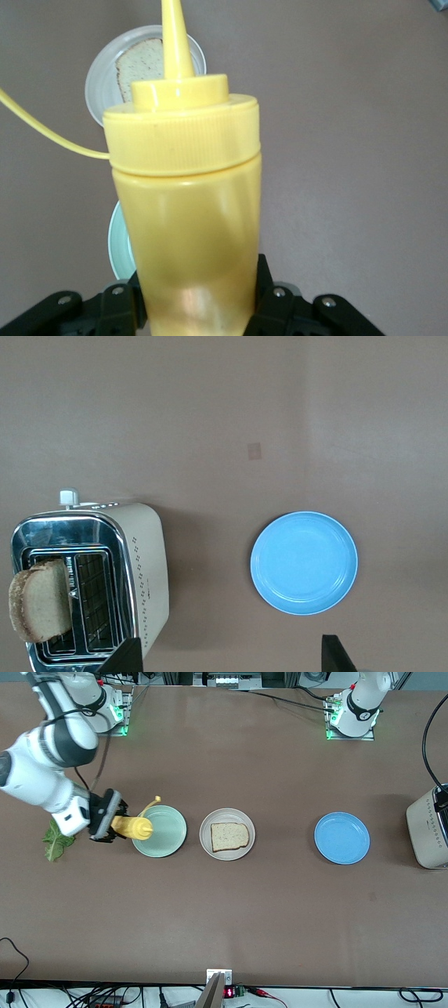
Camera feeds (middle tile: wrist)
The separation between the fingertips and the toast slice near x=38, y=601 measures 33.1cm.
